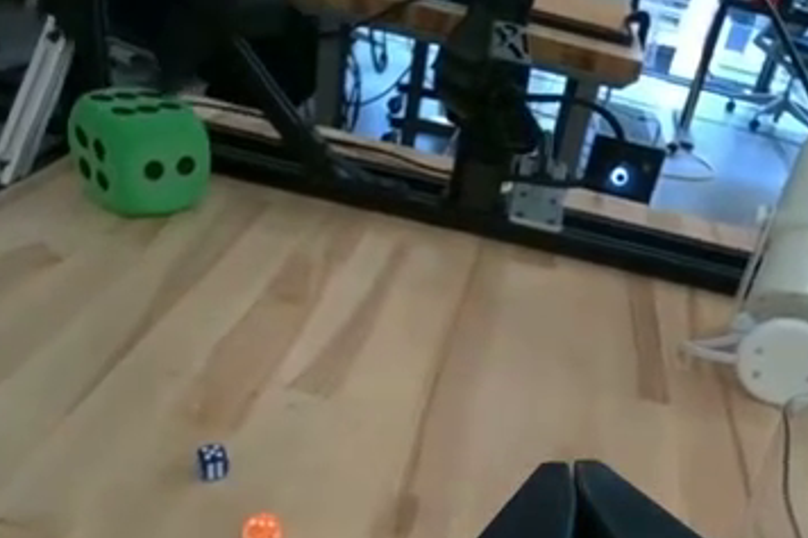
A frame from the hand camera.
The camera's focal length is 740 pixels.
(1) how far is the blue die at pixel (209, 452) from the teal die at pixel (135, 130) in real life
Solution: 12.0 inches.
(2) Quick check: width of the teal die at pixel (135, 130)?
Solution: 4.1 inches.
